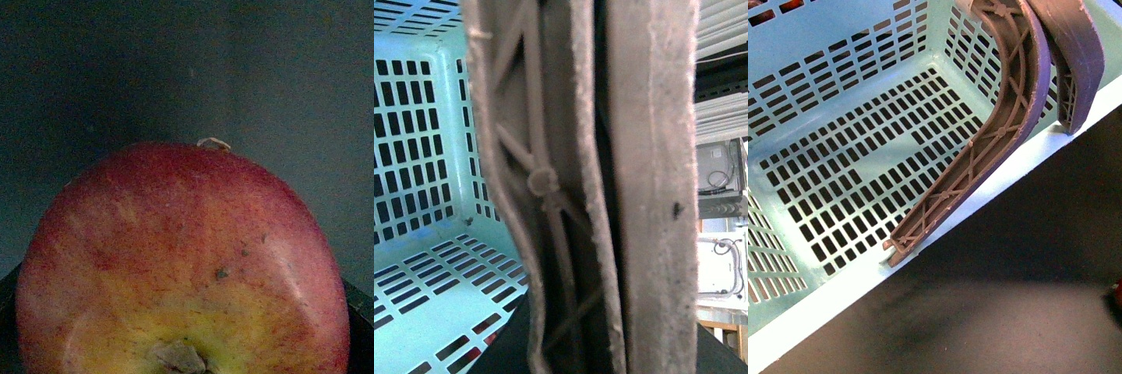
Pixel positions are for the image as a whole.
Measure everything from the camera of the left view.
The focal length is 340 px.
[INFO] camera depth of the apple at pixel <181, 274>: 5.8 cm
